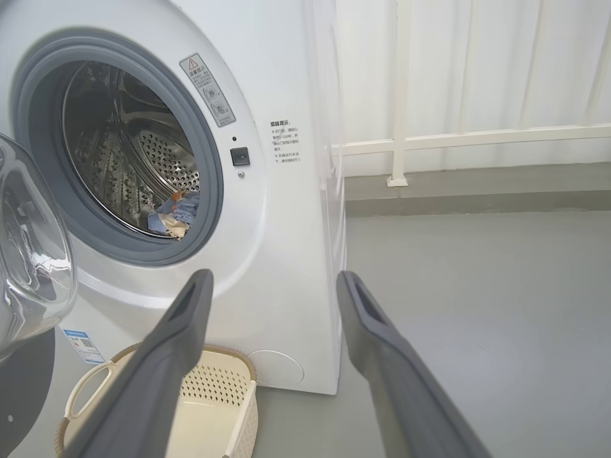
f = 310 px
<question>What's the straight distance from the spot at (589,186) over to the washing machine at (272,254)?</question>
<answer>1.058 meters</answer>
<question>What's the straight distance from the spot at (254,307) over to the spot at (264,388)?</question>
<answer>0.218 meters</answer>
<question>What's the straight distance from the spot at (424,149) over to the spot at (380,211)?</question>
<answer>0.282 meters</answer>
<question>What's the straight distance from the spot at (317,383) over to the spot at (579,83)?</question>
<answer>1.113 meters</answer>
